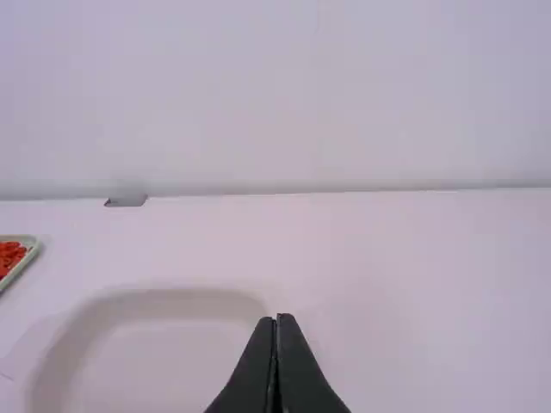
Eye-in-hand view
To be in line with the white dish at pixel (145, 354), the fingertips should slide 12.0 cm to the left.
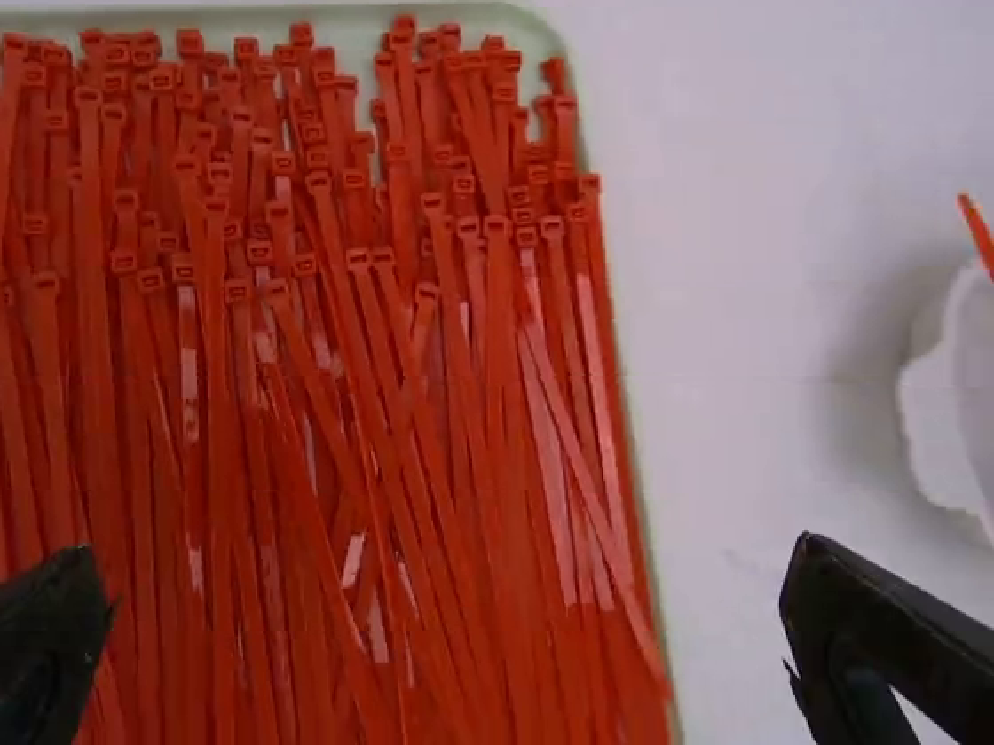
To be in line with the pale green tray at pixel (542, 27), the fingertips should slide 4.3 cm to the right.
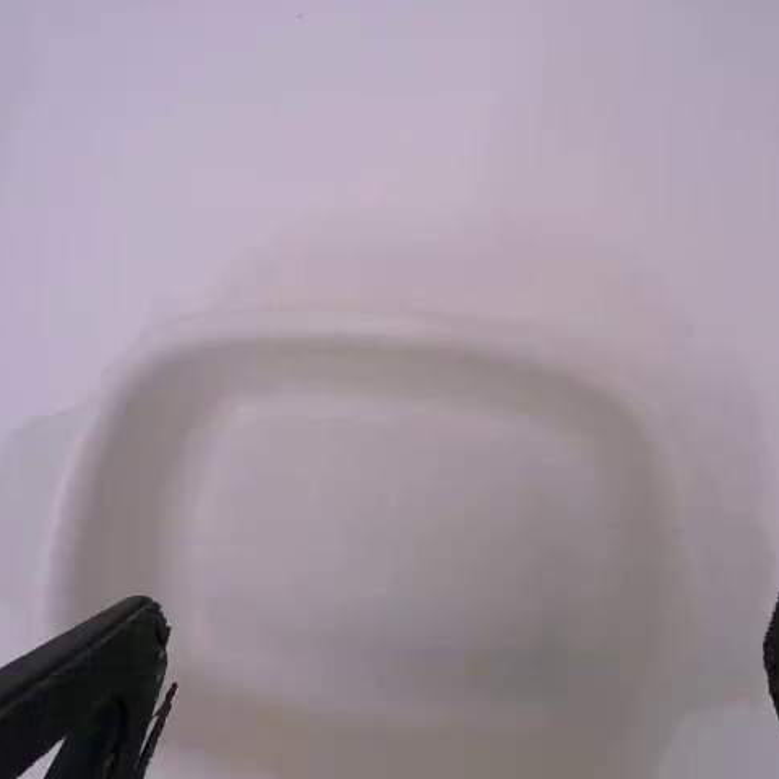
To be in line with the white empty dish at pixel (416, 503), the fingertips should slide 1.9 cm to the left.
